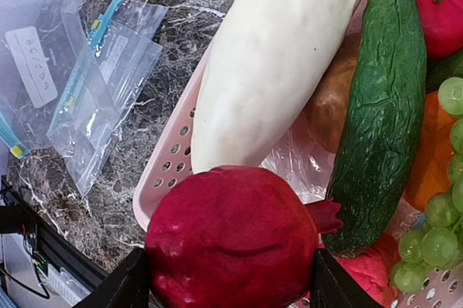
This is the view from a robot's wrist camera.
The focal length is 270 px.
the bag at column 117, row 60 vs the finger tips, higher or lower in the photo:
Higher
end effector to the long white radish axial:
0.068 m
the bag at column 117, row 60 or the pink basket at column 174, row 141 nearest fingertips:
The pink basket
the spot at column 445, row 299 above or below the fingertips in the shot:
Below
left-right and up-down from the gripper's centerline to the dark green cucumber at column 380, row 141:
0.072 m to the right, 0.031 m up
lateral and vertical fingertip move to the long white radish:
0.023 m to the right, 0.071 m up
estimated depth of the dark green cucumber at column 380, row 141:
0.116 m
